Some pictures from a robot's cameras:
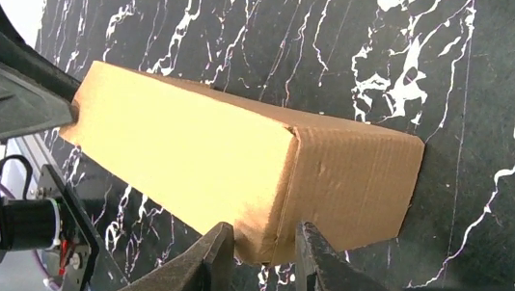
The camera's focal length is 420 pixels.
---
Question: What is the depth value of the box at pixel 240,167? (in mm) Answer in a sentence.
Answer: In this image, the depth of the box at pixel 240,167 is roughly 153 millimeters.

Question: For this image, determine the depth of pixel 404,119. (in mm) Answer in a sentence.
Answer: The z-distance from the camera to pixel 404,119 is 210 millimeters.

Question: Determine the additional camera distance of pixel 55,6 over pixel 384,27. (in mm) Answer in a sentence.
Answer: Behind pixel 384,27, at a greater camera distance, sits pixel 55,6, by 386 millimeters.

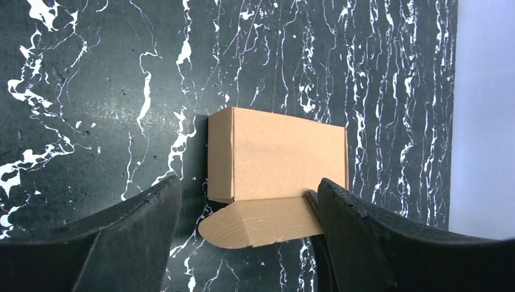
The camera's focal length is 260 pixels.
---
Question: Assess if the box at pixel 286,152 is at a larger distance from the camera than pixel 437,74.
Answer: no

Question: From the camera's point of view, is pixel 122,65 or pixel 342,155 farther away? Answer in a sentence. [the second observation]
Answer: Between pixel 342,155 and pixel 122,65, the object deeper in the scene is pixel 342,155.

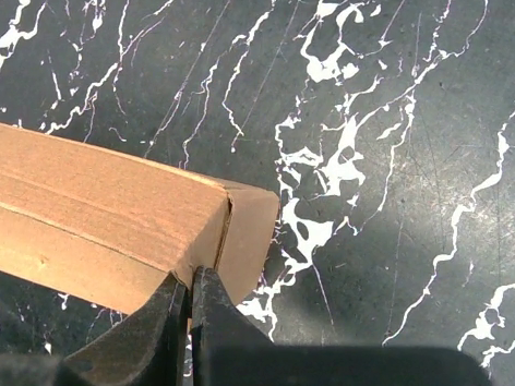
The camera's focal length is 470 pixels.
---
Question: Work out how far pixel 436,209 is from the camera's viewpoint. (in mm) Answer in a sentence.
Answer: In this image, the depth of pixel 436,209 is roughly 230 millimeters.

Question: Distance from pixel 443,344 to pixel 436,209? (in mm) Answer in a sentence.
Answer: Measured in 3D, the distance from pixel 436,209 to pixel 443,344 is 63 millimeters.

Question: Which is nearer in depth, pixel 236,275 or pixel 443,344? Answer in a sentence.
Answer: For pixel 236,275 versus pixel 443,344, closer to the camera is pixel 236,275.

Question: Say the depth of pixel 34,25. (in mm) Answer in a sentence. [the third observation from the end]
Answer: Looking through the camera, pixel 34,25 is about 670 millimeters away.

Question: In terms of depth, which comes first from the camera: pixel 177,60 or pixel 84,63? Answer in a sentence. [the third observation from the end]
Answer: For pixel 177,60 versus pixel 84,63, closer to the camera is pixel 177,60.

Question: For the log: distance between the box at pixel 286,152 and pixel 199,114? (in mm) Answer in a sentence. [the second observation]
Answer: Measured in 3D, the distance from the box at pixel 286,152 to pixel 199,114 is 106 millimeters.

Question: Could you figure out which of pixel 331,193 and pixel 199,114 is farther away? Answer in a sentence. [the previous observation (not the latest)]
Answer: Of pixel 331,193 and pixel 199,114, the camera is farther from pixel 199,114.

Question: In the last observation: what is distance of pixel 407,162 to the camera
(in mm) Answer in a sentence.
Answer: Seen from the camera, pixel 407,162 lies at a depth of 234 millimeters.

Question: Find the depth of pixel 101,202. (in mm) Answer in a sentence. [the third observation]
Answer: In camera coordinates, pixel 101,202 has a depth of 151 millimeters.

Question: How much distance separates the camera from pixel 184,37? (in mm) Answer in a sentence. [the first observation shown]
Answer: The estimated depth of pixel 184,37 from the camera is 366 millimeters.

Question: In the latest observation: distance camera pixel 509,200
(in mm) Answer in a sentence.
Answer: From the lens, pixel 509,200 is about 223 millimeters away.

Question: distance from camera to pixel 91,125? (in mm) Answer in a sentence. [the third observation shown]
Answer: Relative to the camera, pixel 91,125 sits at a depth of 273 millimeters.

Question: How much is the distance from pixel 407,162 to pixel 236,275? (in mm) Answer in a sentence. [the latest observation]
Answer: In the real scene, pixel 407,162 and pixel 236,275 are separated by 102 millimeters, point to point.

